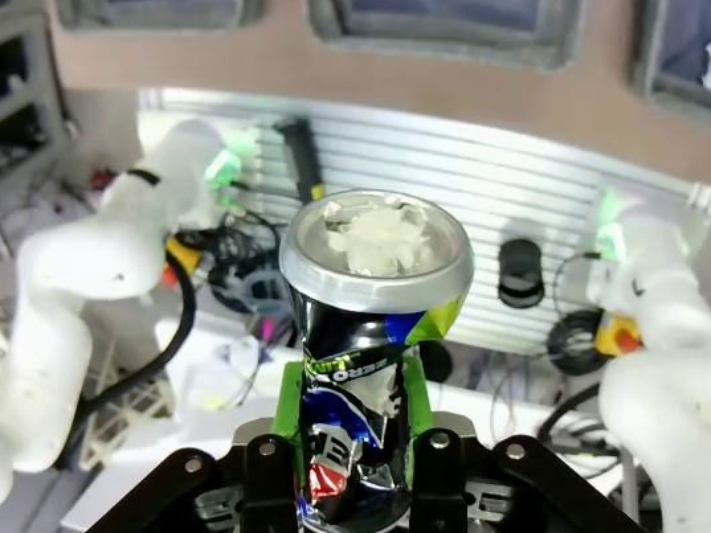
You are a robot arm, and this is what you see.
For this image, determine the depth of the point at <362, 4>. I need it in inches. Approximately 19.8 in
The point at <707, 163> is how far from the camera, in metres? Approximately 0.509 m
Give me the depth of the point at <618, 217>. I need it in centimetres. Approximately 72.2 cm
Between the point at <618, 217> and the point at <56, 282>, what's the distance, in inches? Approximately 33.4 in
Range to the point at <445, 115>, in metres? Approximately 0.575 m
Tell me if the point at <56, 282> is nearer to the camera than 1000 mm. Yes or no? Yes
